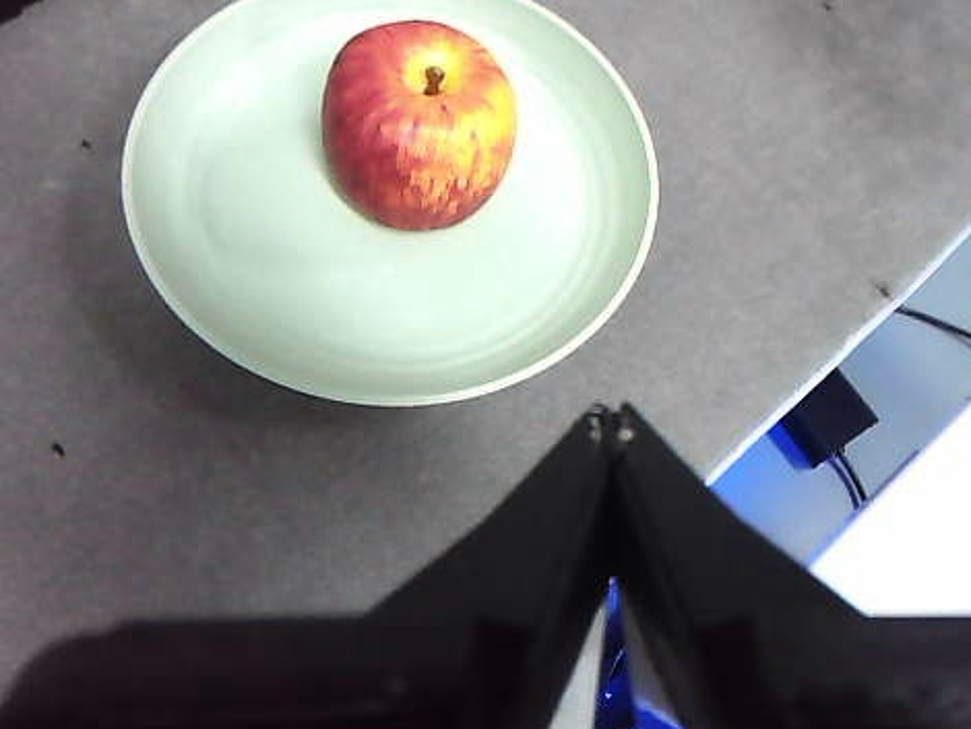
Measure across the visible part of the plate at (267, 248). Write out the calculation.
Real size ≈ 19.9 cm
Edge pixels: (122, 185), (658, 185)
Size in the image = 658 − 122 = 536 px
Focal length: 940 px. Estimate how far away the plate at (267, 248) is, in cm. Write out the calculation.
Distance from the camera = focal length × real size / size in the image = 940 × 19.9 / 536 = 34.9 cm
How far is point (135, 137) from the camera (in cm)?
34.6
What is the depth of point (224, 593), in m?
0.306
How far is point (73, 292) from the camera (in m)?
0.342
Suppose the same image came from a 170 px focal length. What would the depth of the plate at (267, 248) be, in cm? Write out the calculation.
Distance from the camera = focal length × real size / size in the image = 170 × 19.9 / 536 = 6.3 cm
